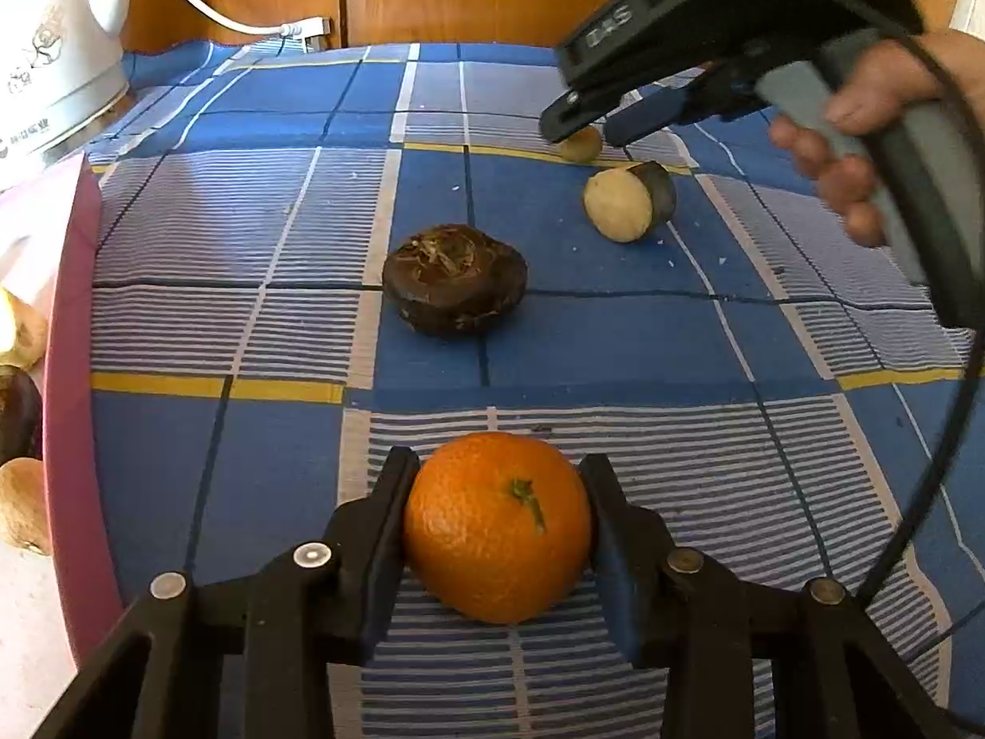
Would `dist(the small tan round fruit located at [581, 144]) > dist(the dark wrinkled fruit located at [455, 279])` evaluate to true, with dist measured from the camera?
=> yes
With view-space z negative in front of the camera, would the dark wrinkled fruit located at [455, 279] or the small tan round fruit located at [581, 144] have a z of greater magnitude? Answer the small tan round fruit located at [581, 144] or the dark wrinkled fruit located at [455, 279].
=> the small tan round fruit
